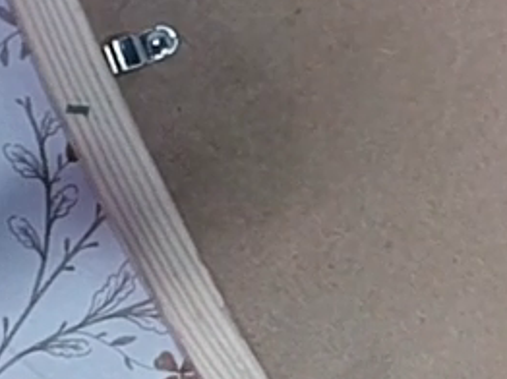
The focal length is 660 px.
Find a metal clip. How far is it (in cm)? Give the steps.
Position in the image: (130, 51)
Opposite edges: (107, 59), (177, 35)
Size in pixels = sqrt((177 - 107)**2 + (59 - 35)**2) = 74 px
True size ~ 1.8 cm
Depth = focal length * true size / size in pixels = 660 * 1.8 / 74 = 16.1 cm
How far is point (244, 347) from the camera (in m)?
0.150
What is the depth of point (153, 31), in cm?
15.4
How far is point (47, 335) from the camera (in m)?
0.149
